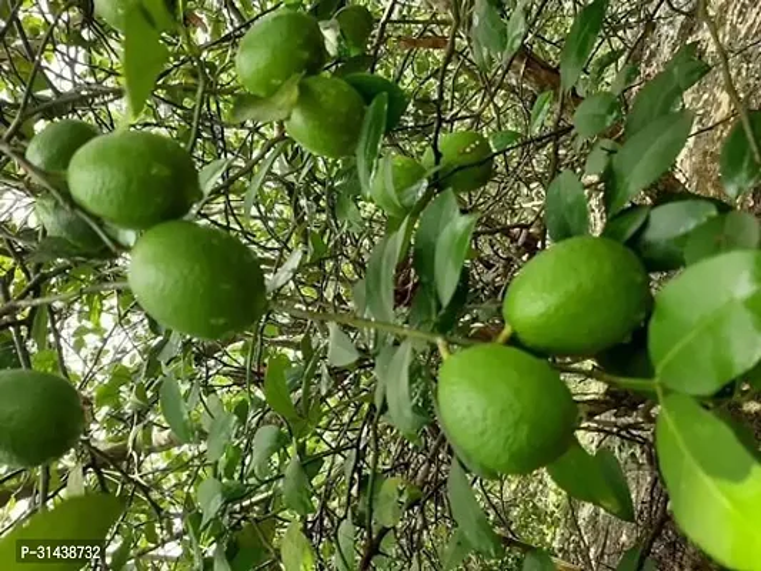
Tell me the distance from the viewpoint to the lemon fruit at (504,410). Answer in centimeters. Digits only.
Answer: 47.7
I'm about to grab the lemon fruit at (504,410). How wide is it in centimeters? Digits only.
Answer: 4.5
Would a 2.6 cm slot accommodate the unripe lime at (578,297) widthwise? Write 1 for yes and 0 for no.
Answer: 0
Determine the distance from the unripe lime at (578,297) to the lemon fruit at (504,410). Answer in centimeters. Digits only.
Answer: 5.2
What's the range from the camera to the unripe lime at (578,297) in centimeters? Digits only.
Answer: 49.5
